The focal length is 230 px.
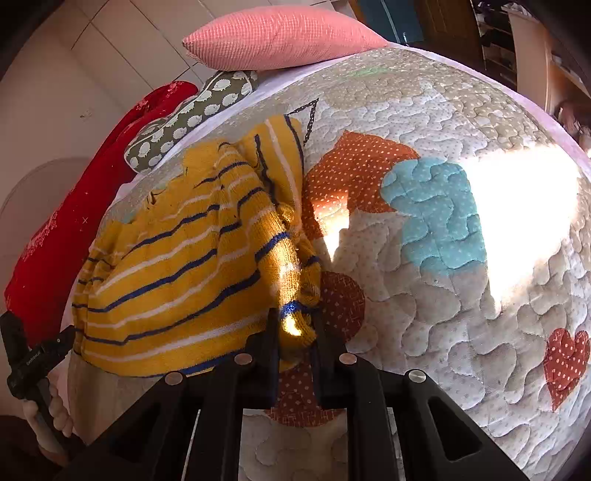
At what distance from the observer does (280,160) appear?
173 millimetres

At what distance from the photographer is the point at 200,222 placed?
0.172m

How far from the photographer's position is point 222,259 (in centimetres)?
14.6

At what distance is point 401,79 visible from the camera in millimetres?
178

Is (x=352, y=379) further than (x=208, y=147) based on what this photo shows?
No

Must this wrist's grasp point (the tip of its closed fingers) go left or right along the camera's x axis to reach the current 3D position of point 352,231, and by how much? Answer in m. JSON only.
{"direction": "right", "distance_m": 0.037}

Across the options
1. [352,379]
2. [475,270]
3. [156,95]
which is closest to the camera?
[352,379]

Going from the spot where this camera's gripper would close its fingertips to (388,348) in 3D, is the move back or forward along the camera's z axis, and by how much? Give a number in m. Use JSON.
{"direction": "back", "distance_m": 0.033}

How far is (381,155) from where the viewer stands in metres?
0.153

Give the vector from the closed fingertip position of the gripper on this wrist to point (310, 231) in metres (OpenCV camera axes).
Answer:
(0.012, -0.052, 0.025)

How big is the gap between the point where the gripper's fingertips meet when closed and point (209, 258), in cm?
7.4

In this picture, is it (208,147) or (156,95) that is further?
(156,95)

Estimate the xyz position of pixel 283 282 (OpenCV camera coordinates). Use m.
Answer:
(-0.004, 0.013, 0.111)

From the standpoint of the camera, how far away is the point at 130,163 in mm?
469

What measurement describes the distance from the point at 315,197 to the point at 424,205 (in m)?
0.081

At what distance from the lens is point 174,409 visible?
0.166 ft

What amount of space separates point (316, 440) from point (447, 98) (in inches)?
11.27

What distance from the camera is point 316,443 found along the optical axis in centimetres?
8.6

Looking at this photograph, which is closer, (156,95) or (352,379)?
(352,379)

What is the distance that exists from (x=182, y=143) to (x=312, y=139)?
1.349 ft

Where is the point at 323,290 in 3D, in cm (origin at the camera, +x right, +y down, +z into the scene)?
(1.8, 2.0, 12.9)

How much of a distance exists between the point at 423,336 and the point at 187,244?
6.78 inches

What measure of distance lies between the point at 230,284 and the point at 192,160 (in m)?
0.174

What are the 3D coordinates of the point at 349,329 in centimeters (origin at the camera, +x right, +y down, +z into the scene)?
(3.0, 3.8, 11.0)

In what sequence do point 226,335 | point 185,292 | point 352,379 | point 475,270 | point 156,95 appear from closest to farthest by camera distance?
point 352,379 → point 475,270 → point 226,335 → point 185,292 → point 156,95

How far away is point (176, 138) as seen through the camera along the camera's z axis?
474mm

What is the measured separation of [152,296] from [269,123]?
0.645ft
